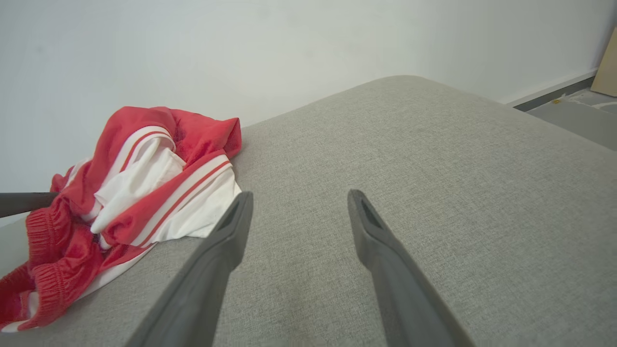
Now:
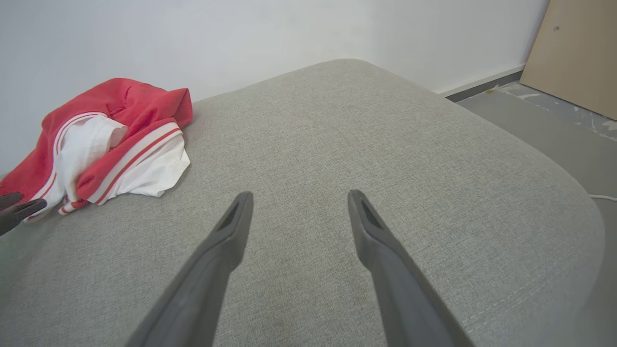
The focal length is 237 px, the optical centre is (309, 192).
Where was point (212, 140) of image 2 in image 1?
[264, 172]
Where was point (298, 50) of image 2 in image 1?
[343, 71]
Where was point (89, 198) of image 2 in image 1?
[133, 242]
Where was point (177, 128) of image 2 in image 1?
[227, 160]
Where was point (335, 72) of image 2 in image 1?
[391, 91]
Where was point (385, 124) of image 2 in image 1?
[472, 150]
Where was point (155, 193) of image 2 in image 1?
[205, 238]
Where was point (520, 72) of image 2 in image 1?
[591, 78]
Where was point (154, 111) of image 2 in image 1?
[207, 143]
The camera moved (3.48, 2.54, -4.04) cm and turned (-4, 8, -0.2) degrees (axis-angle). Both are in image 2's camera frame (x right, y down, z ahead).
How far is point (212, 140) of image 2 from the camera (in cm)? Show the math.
In image 1: (264, 172)
Lens distortion: small
Without the rotation = (264, 172) rotated by (4, -8, 0.2) degrees = (228, 154)
Shift in x = 228 - 212 = 16 px
Pixels from centre = 228 - 309 = -81 px
Depth = (focal length * move right - pixels from centre * move ahead) / shift = (237 * 3.48 - (-81) * (-4.04)) / 16 = (824.76 - 327.24) / 16 = 497.52 / 16 = 31.1 cm
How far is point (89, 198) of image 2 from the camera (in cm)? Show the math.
In image 1: (133, 242)
Lens distortion: small
Without the rotation = (133, 242) rotated by (4, -8, 0.2) degrees = (78, 229)
Shift in y = 229 - 198 = 31 px
Pixels from centre = 229 - 192 = 37 px
Depth = (focal length * move down - pixels from centre * move ahead) / shift = (237 * 2.54 - 37 * (-4.04)) / 31 = (601.98 - (-149.48)) / 31 = 751.46 / 31 = 24.2 cm
